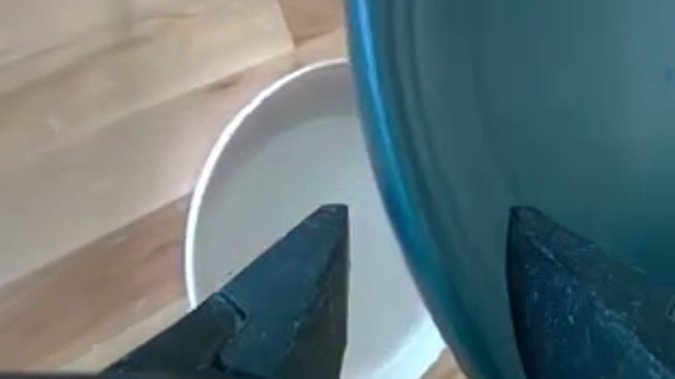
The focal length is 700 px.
Query: What's nearer the camera in this picture, the spot at pixel (643, 100) or the spot at pixel (550, 267)?
Result: The spot at pixel (550, 267)
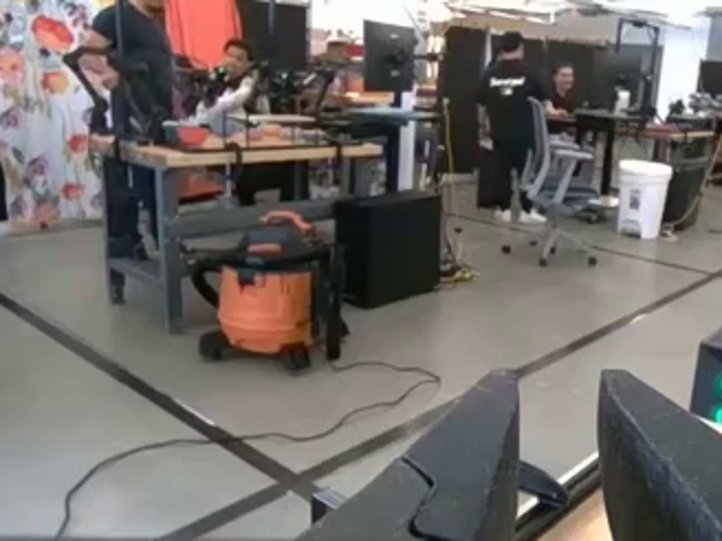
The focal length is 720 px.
Query: What's nearer the camera in this picture, the spot at pixel (5, 515) or the spot at pixel (111, 286)?
Result: The spot at pixel (5, 515)
